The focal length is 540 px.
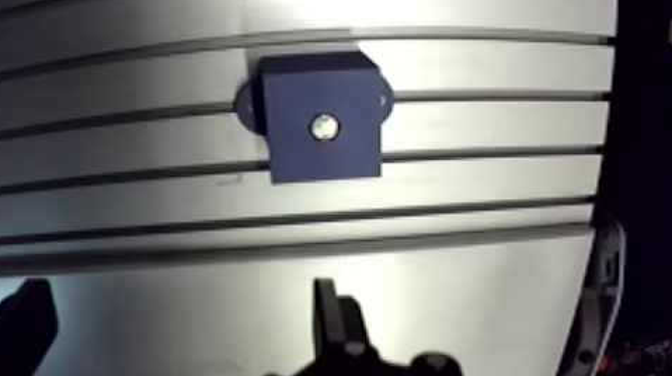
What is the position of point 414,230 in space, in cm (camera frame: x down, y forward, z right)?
(3.7, 46.5, 6.8)

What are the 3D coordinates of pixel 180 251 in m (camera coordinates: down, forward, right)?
(0.055, 0.448, -0.134)

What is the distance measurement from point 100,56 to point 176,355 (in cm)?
28.1

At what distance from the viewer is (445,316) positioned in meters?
0.49

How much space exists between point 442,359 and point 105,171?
363 mm

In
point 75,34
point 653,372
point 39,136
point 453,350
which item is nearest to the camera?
point 75,34

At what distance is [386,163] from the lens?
43.7cm

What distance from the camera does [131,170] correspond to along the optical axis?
411 mm

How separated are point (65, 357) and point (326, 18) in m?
0.40

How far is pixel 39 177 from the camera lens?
1.321 feet

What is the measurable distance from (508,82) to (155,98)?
28.0 cm

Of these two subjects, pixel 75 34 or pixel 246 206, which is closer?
pixel 75 34

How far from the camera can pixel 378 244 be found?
1.514ft

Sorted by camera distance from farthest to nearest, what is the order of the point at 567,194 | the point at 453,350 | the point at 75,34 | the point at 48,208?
the point at 453,350 > the point at 567,194 > the point at 48,208 > the point at 75,34

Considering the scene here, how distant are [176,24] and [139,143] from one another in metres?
0.10

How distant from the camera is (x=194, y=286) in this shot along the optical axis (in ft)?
1.47

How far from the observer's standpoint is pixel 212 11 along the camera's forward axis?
37.1cm

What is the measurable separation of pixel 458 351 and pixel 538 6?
333mm

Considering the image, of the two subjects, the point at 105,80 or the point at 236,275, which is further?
the point at 236,275

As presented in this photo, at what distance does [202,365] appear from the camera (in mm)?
483

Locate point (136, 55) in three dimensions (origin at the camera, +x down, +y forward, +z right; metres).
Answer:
(-0.103, 0.381, -0.149)

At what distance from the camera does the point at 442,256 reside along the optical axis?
466 millimetres

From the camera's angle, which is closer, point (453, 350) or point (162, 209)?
point (162, 209)
